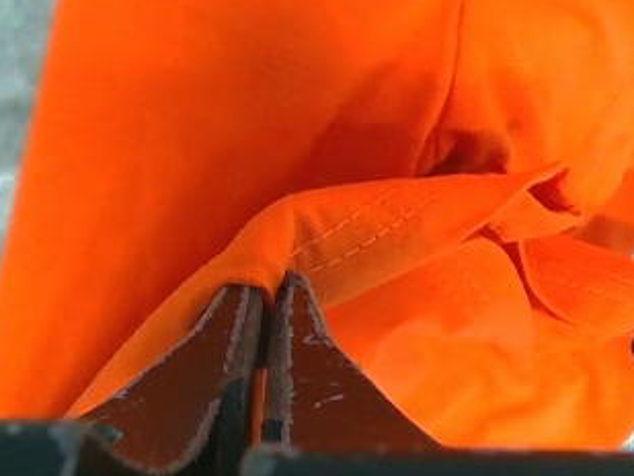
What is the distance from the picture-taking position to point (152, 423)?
3.16 inches

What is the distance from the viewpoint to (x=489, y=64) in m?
0.207

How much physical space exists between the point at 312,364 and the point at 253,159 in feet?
0.346

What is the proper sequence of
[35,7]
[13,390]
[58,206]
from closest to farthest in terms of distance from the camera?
[35,7], [58,206], [13,390]

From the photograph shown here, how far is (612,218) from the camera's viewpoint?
0.272 m

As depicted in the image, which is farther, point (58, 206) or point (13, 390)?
point (13, 390)

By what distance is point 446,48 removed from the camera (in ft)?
0.655

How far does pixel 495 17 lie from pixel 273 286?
0.101 meters

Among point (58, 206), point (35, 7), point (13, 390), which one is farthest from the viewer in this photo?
point (13, 390)

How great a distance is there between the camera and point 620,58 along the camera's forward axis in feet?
0.745

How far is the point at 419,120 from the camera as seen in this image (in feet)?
0.684

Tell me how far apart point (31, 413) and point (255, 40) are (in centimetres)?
11.7

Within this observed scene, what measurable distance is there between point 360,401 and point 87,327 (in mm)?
134

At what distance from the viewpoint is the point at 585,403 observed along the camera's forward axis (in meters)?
0.253

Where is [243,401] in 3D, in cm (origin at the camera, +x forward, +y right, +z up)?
(9.0, -0.8, -1.8)

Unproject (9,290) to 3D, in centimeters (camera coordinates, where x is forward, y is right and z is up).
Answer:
(19.6, -7.5, -1.3)

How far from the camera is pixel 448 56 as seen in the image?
0.661 feet

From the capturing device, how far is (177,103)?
0.182 m

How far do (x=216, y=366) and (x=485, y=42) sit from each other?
0.444ft

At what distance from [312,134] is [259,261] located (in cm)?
5.9

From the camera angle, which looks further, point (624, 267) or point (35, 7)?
point (624, 267)

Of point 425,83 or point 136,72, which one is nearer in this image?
point 136,72

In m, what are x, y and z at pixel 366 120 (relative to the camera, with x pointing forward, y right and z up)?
(0.204, 0.012, 0.030)
